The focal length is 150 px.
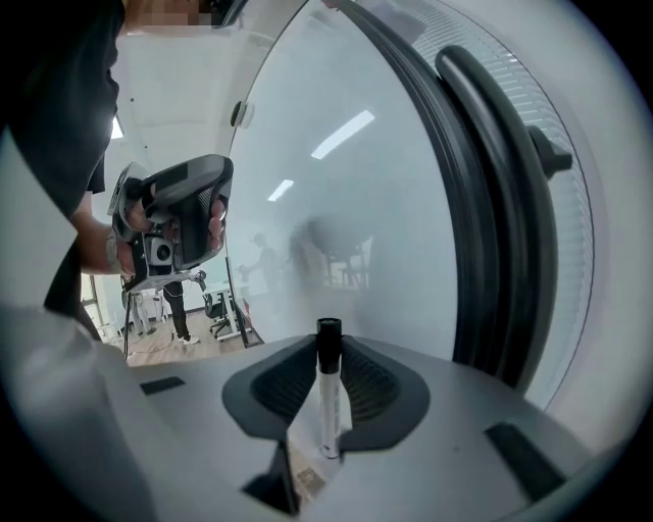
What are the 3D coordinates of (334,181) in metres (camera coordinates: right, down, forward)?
(0.006, -0.072, 0.129)

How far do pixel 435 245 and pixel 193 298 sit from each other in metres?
4.624

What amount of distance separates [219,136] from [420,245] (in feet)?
12.136

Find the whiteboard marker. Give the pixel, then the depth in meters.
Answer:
(327, 393), 0.105 meters

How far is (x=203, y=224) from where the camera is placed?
0.133 meters

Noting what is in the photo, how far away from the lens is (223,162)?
0.113m

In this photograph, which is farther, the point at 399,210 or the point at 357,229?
the point at 357,229

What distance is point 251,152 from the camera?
1.103 feet

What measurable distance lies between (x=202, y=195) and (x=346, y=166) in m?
0.141

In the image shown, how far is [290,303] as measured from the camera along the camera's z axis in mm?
233

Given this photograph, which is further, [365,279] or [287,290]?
[287,290]

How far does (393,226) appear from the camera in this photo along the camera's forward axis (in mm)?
93

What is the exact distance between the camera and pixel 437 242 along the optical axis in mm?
73

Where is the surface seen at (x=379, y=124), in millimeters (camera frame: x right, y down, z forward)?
(36, -96, 84)

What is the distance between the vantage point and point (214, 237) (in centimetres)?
14.5

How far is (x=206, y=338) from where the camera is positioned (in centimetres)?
215.4

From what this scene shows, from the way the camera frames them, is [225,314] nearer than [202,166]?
No
